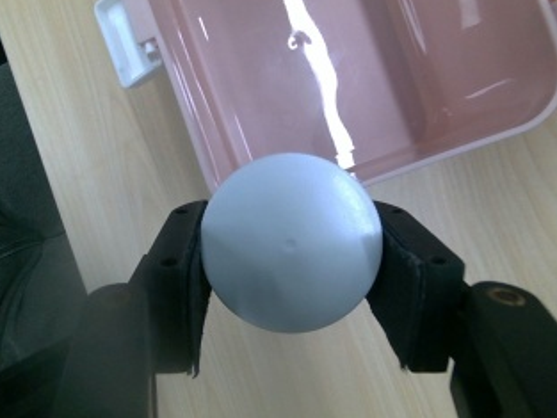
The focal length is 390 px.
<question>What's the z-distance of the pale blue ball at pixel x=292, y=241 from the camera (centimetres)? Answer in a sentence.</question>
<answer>The estimated depth of the pale blue ball at pixel x=292, y=241 from the camera is 9 centimeters.</answer>
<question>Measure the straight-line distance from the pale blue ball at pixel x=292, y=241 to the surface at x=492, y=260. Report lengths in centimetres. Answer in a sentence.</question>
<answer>The surface at x=492, y=260 lies at a distance from the pale blue ball at pixel x=292, y=241 of about 27 centimeters.</answer>
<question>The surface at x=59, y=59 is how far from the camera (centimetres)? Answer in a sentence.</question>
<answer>Relative to the camera, the surface at x=59, y=59 sits at a depth of 29 centimeters.</answer>
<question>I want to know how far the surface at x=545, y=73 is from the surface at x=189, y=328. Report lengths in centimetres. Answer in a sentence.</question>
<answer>The distance from the surface at x=545, y=73 to the surface at x=189, y=328 is 18 centimeters.</answer>
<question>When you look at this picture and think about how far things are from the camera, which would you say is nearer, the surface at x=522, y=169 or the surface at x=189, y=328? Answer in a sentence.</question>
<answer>Depth-wise, of the surface at x=522, y=169 and the surface at x=189, y=328, the nearer is the surface at x=189, y=328.</answer>
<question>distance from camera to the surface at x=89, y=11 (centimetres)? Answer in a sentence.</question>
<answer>The camera sees the surface at x=89, y=11 at a depth of 28 centimeters.</answer>
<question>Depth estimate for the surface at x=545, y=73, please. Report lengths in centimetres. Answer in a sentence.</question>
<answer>The surface at x=545, y=73 sits 17 centimeters from the camera.</answer>
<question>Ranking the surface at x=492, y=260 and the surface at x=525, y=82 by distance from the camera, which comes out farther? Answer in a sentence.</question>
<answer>Between the surface at x=492, y=260 and the surface at x=525, y=82, the one lying at greater depth is the surface at x=492, y=260.</answer>
